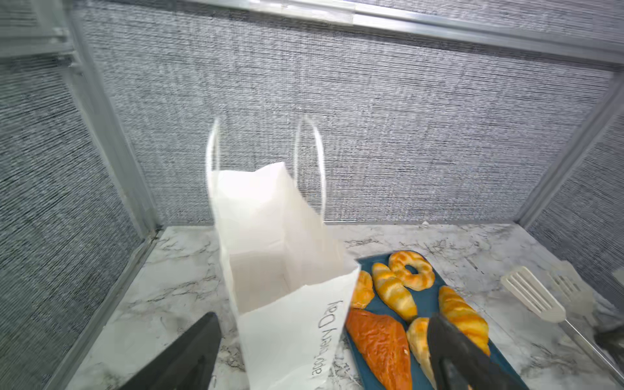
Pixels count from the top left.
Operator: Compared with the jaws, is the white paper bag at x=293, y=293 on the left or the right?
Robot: Left
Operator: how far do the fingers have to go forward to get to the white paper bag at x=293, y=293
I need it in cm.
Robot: 6.2 centimeters
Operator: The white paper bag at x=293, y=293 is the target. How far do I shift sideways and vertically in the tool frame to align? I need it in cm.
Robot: Left: 2.0 centimeters; down: 5.1 centimeters
